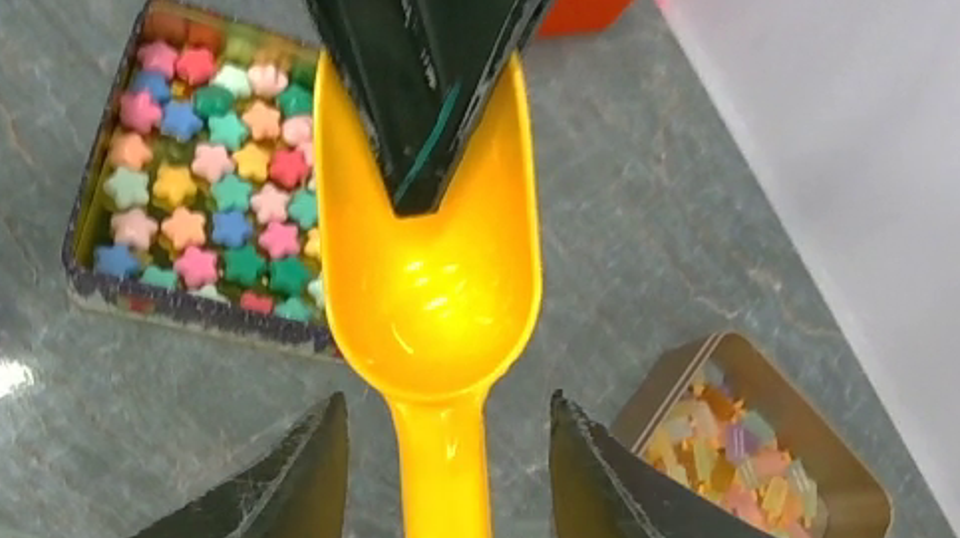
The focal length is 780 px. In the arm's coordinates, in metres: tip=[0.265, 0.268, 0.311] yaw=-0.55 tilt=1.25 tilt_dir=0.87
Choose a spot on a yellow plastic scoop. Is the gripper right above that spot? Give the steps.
Yellow plastic scoop: pixel (434, 294)
Spot straight below the gripper: (220, 534)
Error right in the picture ≈ 0.024 m
Error up in the picture ≈ 0.052 m
Picture right, in the arm's axes = (cos(yaw), sin(yaw)) = (cos(-0.55), sin(-0.55)) = (0.853, -0.523)
Picture up, in the arm's axes = (-sin(yaw), cos(yaw)) = (0.523, 0.853)
Move = error right × picture right + error up × picture up = 0.024 × (0.853, -0.523) + 0.052 × (0.523, 0.853) = (0.048, 0.032) m
Target = tip + move = (0.265, 0.268) + (0.048, 0.032) = (0.313, 0.300) m
Distance to move = √(0.048² + 0.032²) = 0.058 m
Lined up (within 0.02 m)? 0.058 ≥ 0.02, so no
